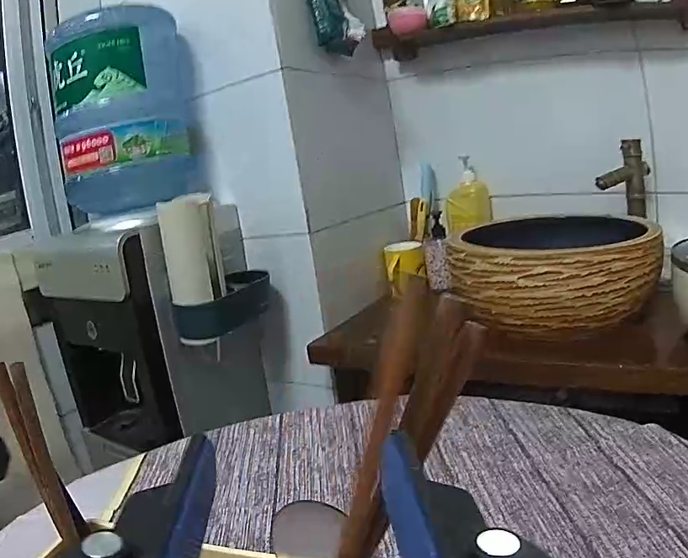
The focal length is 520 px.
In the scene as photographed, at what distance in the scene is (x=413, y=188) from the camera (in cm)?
120.5

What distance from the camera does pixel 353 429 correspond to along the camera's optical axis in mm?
571

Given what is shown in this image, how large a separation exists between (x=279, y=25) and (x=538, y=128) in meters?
0.572

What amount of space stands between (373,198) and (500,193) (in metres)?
0.285

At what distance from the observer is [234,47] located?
0.879 meters

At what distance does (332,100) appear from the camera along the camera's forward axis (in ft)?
3.211

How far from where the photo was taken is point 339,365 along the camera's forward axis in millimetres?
859

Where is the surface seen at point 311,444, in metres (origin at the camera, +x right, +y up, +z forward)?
(-0.035, -0.182, 0.549)

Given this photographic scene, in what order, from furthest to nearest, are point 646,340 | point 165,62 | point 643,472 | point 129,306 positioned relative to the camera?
point 165,62 → point 129,306 → point 646,340 → point 643,472

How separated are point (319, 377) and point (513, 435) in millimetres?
528

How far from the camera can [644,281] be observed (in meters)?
0.685

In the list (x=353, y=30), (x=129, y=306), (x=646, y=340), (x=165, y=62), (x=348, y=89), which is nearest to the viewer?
(x=646, y=340)

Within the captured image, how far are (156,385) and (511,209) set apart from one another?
32.04 inches

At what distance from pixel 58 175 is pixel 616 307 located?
3.623ft

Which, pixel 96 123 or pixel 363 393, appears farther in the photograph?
pixel 363 393

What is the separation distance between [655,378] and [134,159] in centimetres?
86.9

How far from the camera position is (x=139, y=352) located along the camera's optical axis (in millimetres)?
803

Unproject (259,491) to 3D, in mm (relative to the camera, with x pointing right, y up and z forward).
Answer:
(-80, -207, 469)

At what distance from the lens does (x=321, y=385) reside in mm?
986

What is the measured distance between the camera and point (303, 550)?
0.167m

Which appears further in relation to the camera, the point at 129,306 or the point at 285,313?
the point at 285,313

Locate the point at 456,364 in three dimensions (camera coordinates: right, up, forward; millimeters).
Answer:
(33, -24, 148)

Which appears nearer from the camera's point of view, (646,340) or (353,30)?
(646,340)
